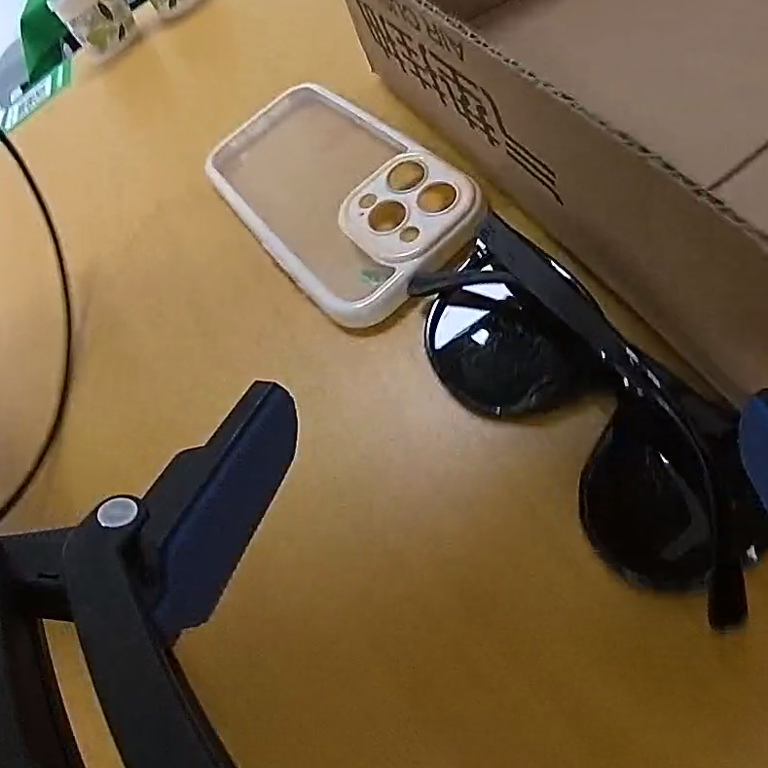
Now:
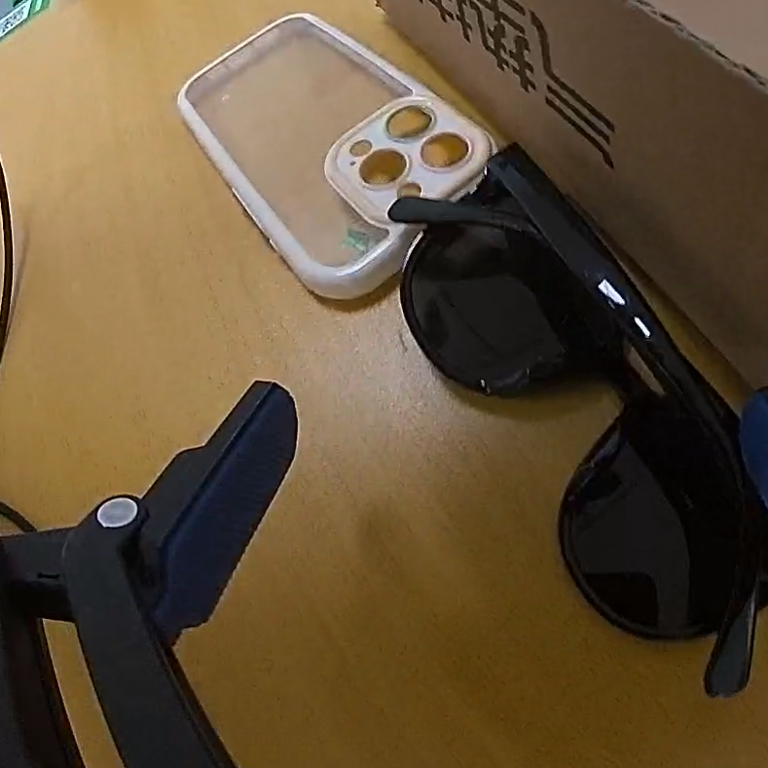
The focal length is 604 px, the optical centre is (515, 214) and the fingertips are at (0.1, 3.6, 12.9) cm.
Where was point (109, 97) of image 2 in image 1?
[144, 166]
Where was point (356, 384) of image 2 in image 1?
[383, 404]
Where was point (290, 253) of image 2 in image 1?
[315, 292]
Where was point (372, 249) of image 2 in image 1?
[383, 284]
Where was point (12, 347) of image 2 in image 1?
[77, 398]
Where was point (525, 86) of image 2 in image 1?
[491, 142]
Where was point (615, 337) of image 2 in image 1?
[596, 358]
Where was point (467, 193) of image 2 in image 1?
[458, 232]
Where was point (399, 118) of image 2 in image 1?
[398, 172]
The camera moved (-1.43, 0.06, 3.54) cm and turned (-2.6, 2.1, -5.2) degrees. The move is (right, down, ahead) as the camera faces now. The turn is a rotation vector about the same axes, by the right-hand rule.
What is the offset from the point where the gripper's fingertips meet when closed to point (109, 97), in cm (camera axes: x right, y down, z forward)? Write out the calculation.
Match in image 1: (144, 166)
Lens distortion: too large to triangulate
Estimated depth: about 25.9 cm
Right of the camera: about -21.2 cm
Down from the camera: about -6.1 cm
Offset = (right, down, depth) - fingertips = (-21.2, -6.1, 25.9) - (0.1, 3.6, 12.9) = (-21.3, -9.7, 13.0) cm
Is that point where the fingertips would close? no
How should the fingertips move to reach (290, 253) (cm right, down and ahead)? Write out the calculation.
Match in image 1: (315, 292)
Lens distortion: small
Corrected for the turn = (315, 292) rotated by (2.6, -2.1, 5.2) degrees = (286, 246)
Parallax in y = 246 - 253 = -7 px, too small to triangulate
Estimated depth: about 17.2 cm
Right of the camera: about -6.7 cm
Down from the camera: about 1.2 cm
Offset = (right, down, depth) - fingertips = (-6.7, 1.2, 17.2) - (0.1, 3.6, 12.9) = (-6.8, -2.4, 4.3) cm
Is that point where the fingertips would close? no
